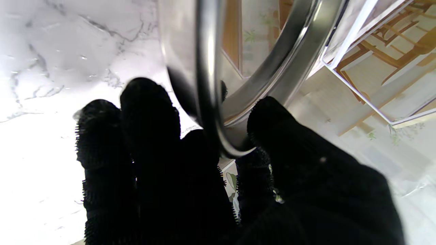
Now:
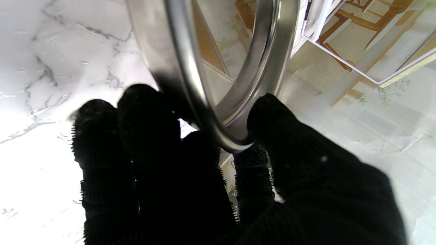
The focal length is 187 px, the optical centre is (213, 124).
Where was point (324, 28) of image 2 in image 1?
[345, 56]
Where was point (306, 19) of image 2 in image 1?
[327, 45]
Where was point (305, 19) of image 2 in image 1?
[326, 45]
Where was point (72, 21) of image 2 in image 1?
[74, 12]
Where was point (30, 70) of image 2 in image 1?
[21, 58]
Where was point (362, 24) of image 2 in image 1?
[383, 58]
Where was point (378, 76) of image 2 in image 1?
[391, 114]
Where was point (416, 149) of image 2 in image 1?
[419, 197]
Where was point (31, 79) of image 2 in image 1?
[20, 67]
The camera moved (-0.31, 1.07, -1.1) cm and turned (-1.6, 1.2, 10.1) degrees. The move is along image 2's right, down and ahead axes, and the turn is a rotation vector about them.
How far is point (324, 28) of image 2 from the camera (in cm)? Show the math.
Same point in image 1: (345, 56)
Lens distortion: small
Without the rotation = (345, 56) rotated by (1.6, -1.2, -10.1) degrees = (326, 29)
Disparity in x = 326 - 324 = 2 px, too small to triangulate
Depth ≈ 69.4 cm
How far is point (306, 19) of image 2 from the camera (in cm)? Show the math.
Same point in image 1: (327, 45)
Lens distortion: small
Without the rotation = (327, 45) rotated by (1.6, -1.2, -10.1) degrees = (307, 21)
Disparity in y = 21 - 19 = 2 px, too small to triangulate
Depth ≈ 34.6 cm
